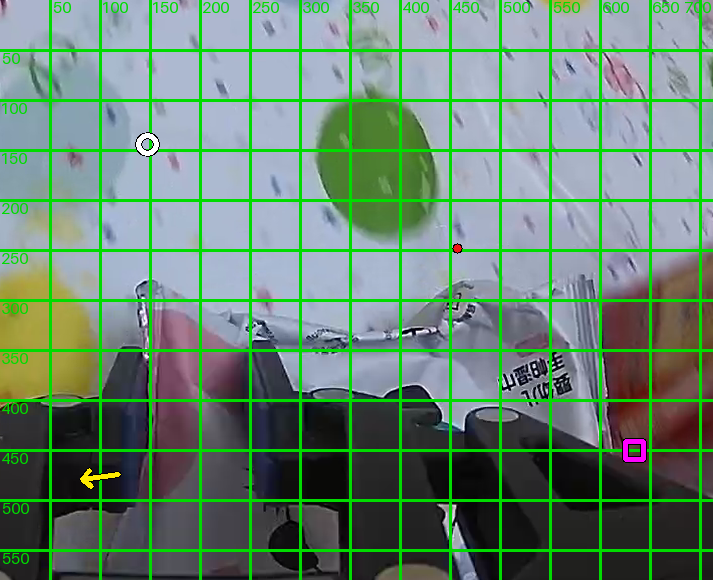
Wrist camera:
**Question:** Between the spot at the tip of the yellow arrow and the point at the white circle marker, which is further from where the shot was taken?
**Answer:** point at the white circle marker

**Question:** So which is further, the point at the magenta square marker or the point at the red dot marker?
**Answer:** point at the red dot marker

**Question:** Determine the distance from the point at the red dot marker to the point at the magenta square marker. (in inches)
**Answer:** 3.3

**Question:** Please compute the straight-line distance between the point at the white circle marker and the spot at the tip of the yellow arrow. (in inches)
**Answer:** 5.3

